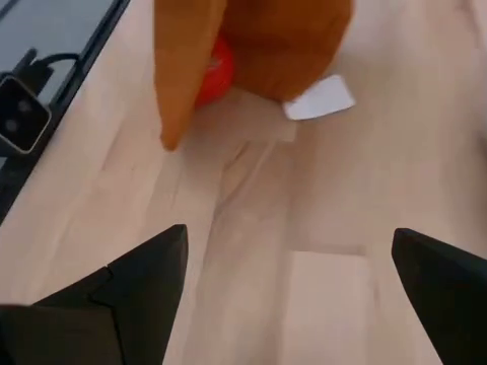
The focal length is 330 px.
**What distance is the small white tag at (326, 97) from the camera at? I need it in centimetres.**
Depth: 24.5 cm.

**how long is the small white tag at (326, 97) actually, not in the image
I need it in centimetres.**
Maybe 5.1 cm.

